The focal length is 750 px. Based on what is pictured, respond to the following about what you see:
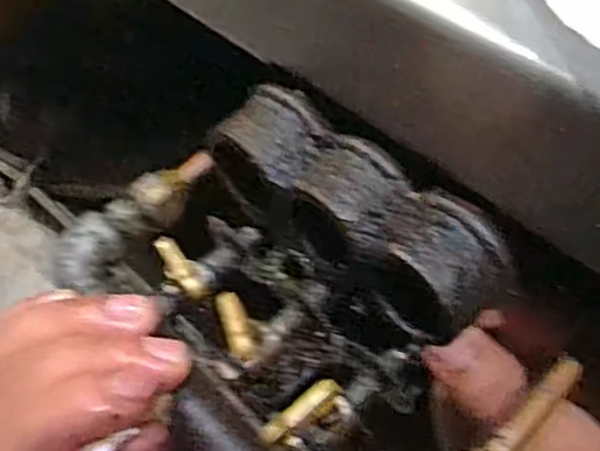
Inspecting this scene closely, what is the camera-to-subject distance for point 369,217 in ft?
0.707

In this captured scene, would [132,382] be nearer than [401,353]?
Yes

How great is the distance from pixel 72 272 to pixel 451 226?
0.140 metres

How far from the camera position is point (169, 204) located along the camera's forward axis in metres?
0.285

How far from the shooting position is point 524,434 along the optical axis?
0.215m

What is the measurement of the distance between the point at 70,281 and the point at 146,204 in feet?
0.125

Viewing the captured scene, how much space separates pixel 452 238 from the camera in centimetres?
20.1

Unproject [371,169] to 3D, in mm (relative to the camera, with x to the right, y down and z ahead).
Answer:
(21, -16, 221)

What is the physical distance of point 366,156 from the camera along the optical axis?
8.75 inches

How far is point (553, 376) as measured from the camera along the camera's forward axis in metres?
0.220

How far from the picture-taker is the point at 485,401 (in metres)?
0.234

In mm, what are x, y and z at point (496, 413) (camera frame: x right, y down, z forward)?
(63, 60, 232)

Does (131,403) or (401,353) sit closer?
(131,403)

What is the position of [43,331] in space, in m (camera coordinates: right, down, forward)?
(-0.077, 0.032, 0.231)

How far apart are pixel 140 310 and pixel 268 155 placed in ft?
0.208

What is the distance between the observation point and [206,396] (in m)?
0.231

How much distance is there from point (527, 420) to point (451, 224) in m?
0.065

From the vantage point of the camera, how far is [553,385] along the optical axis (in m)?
0.219

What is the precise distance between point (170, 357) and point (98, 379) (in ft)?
0.074
